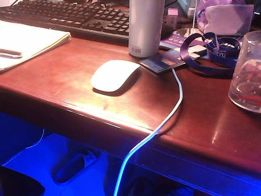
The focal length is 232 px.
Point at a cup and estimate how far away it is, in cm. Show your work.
Position in the image: (253, 70)
Edges: (250, 32), (250, 111)
Size in the image = 111 − 32 = 79 px
True size ≈ 10.9 cm
Depth = focal length × true size / size in the image = 232 × 10.9 / 79 = 32.0 cm
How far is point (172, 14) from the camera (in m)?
0.597
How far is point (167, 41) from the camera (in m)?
0.530
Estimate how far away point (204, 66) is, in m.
0.445
